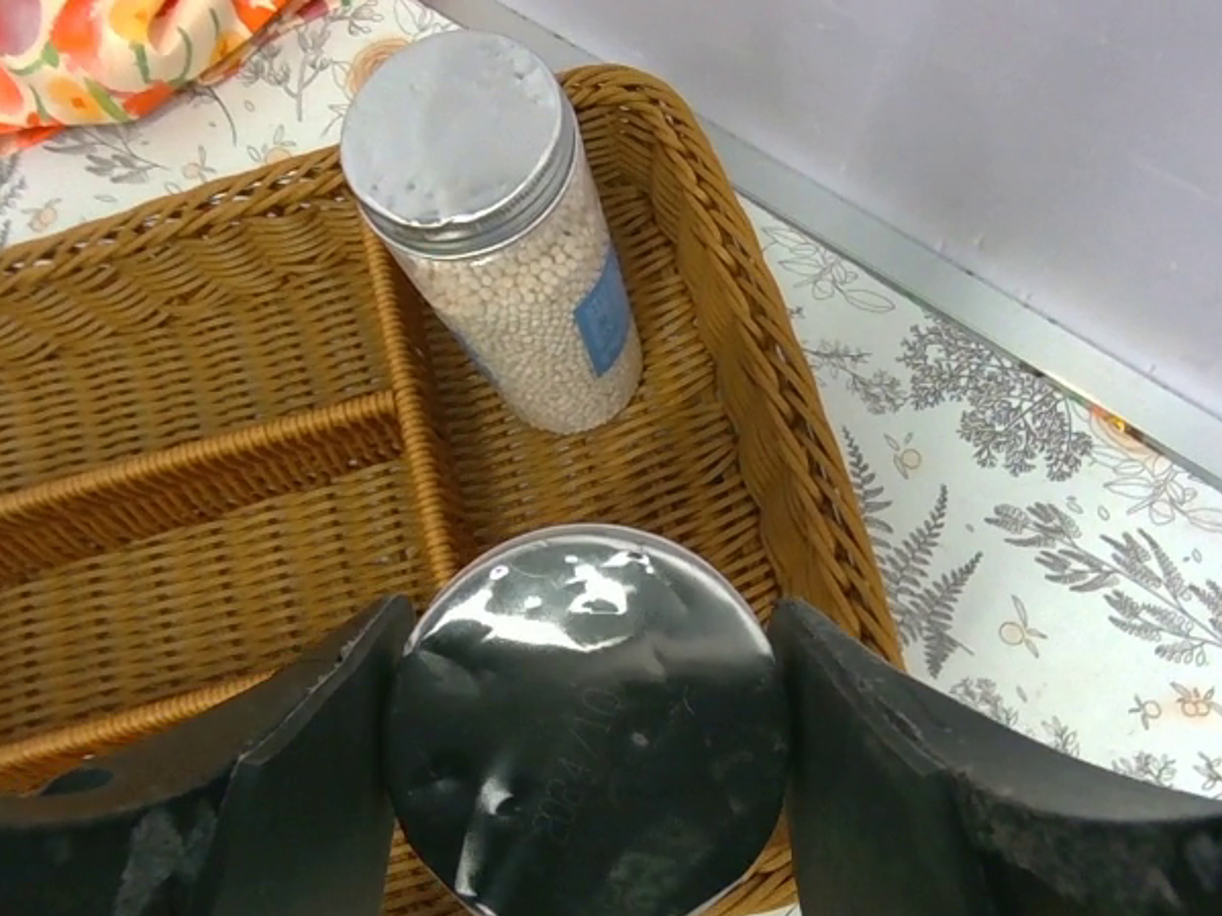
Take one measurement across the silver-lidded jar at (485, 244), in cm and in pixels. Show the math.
Physical span ≈ 5.4 cm
Edge pixels: (413, 281), (595, 189)
Apparent span = √((595 − 413)² + (281 − 189)²) = 204 px
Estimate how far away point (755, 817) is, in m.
0.118
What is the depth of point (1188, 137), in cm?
25.2
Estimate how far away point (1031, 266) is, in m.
0.343
